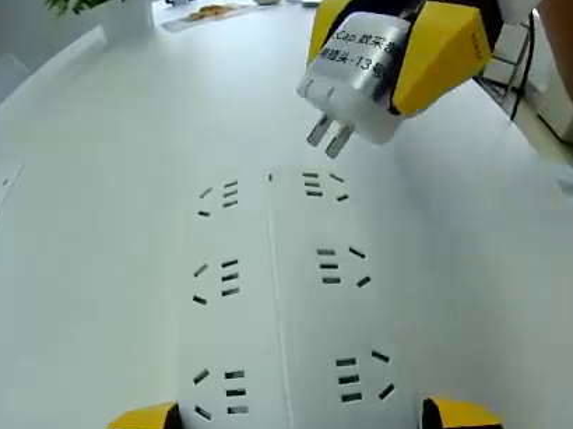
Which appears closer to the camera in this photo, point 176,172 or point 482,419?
point 482,419

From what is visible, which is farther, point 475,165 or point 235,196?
point 475,165

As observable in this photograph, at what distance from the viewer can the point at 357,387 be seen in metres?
0.09

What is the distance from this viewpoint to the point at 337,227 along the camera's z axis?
12.7 centimetres

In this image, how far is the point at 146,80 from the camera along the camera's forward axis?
32.5cm

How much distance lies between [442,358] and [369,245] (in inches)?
2.58

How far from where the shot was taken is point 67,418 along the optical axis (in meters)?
0.10

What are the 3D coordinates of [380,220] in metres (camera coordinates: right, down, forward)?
(0.054, 0.002, 0.165)

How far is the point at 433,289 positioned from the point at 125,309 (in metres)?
0.16

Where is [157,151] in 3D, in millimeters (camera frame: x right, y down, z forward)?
(-102, -54, 218)

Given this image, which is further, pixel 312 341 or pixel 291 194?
pixel 291 194

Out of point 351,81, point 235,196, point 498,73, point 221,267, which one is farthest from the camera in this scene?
point 498,73

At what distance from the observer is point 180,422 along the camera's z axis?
81mm

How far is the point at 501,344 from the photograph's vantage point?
11.3cm

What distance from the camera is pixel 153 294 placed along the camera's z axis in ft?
0.46

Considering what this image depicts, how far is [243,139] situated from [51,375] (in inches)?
8.12

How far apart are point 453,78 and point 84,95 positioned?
0.46 meters

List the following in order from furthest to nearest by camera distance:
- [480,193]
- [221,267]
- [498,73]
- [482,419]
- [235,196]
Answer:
[498,73] → [480,193] → [235,196] → [221,267] → [482,419]

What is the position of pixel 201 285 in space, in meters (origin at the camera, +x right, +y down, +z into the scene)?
(-0.034, 0.028, 0.114)

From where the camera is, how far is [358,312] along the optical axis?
4.06 inches

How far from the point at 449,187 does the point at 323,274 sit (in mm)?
127

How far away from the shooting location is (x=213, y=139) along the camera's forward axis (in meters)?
0.22

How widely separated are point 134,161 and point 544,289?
30.8 cm
